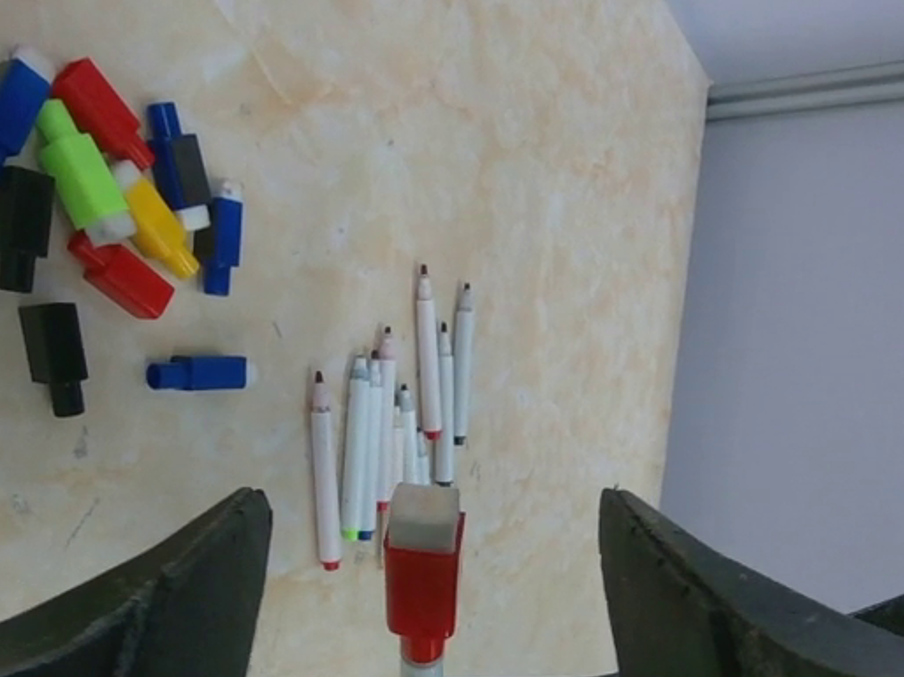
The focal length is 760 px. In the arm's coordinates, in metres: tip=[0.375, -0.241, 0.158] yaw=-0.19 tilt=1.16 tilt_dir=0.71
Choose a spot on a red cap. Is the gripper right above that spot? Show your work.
Red cap: pixel (104, 118)
Spot straight below the gripper: (48, 449)
Offset right in the image ≈ 0.010 m
Offset up in the image ≈ 0.099 m
Image right, in the arm's axes = (cos(yaw), sin(yaw)) = (cos(-0.19), sin(-0.19)) = (0.982, -0.189)
Image up, in the arm's axes = (-sin(yaw), cos(yaw)) = (0.189, 0.982)
Move = offset right * image right + offset up * image up = 0.010 * (0.982, -0.189) + 0.099 * (0.189, 0.982) = (0.029, 0.095) m
Goal = tip + move = (0.375, -0.241) + (0.029, 0.095) = (0.404, -0.146) m
Length of the move = sqrt(0.029^2 + 0.095^2) = 0.099 m
Lined up (within 0.02 m)? 0.099 >= 0.02, so no
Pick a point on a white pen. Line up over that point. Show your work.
White pen: pixel (322, 421)
Spot straight below the gripper: (48, 449)
Offset right in the image ≈ 0.120 m
Offset up in the image ≈ 0.001 m
Image right, in the arm's axes = (cos(yaw), sin(yaw)) = (cos(-0.19), sin(-0.19)) = (0.982, -0.189)
Image up, in the arm's axes = (-sin(yaw), cos(yaw)) = (0.189, 0.982)
Move = offset right * image right + offset up * image up = 0.120 * (0.982, -0.189) + 0.001 * (0.189, 0.982) = (0.118, -0.022) m
Goal = tip + move = (0.375, -0.241) + (0.118, -0.022) = (0.493, -0.263) m
Length of the move = sqrt(0.118^2 + (-0.022)^2) = 0.120 m
Already lined up (within 0.02 m)? 0.120 >= 0.02, so no
